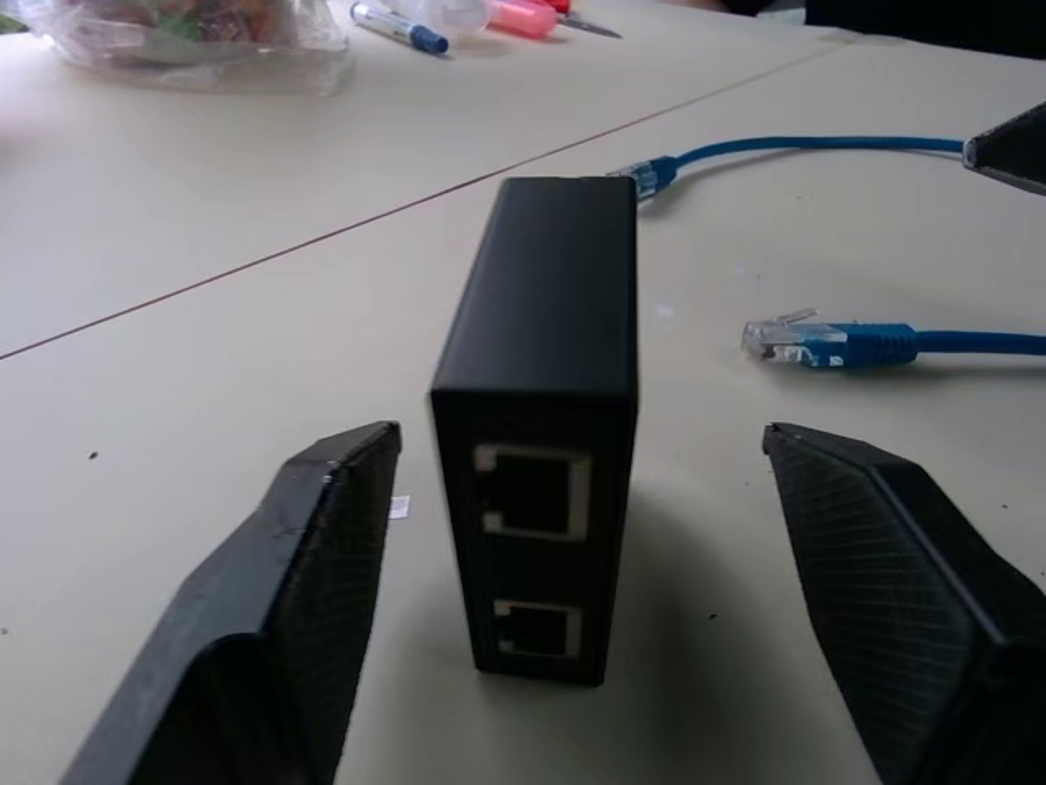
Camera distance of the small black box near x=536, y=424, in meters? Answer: 0.069 m.
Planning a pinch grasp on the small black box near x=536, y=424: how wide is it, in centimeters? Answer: 2.1 cm.
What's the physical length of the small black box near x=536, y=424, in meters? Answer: 0.077 m.
